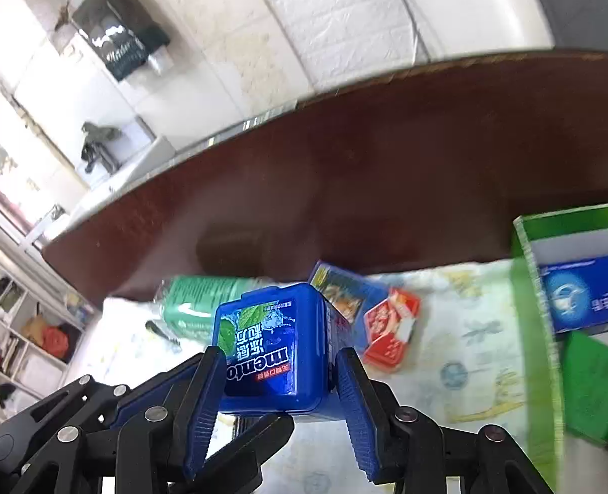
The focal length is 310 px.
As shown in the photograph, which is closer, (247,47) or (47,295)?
(247,47)

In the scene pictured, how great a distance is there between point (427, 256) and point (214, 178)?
0.162 meters

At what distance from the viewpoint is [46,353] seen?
4.912ft

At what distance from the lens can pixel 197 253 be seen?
271mm

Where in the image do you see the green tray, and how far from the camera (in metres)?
(534, 334), 0.136 metres

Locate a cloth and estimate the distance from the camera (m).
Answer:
(469, 350), 0.187 m

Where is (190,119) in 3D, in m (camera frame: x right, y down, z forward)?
(-0.285, -0.335, 0.718)

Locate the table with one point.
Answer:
[384,184]

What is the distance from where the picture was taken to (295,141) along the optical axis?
175 millimetres

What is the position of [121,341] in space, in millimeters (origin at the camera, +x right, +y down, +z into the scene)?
(-258, 131, 371)

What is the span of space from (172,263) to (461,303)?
266 mm

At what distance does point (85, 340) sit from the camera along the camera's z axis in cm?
168.8

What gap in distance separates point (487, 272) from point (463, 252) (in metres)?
0.026

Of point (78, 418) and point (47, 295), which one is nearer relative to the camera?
point (78, 418)

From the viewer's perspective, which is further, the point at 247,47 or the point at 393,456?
the point at 247,47

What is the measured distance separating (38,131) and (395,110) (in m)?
1.180

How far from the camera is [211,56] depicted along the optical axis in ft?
1.925

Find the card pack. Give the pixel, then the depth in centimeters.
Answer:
(364, 314), 21.3 centimeters

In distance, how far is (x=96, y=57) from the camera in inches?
22.14

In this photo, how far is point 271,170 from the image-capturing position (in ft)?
0.632

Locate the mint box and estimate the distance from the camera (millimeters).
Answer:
(278,350), 102 millimeters

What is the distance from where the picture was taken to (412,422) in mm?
68
